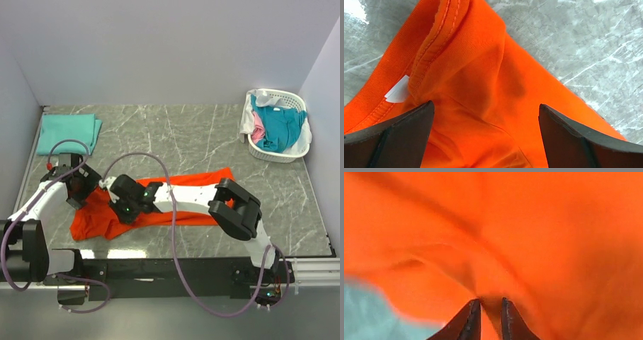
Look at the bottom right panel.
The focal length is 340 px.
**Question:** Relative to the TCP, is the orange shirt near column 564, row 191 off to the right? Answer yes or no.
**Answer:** Yes

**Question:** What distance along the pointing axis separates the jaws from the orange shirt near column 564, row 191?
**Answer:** 3 centimetres

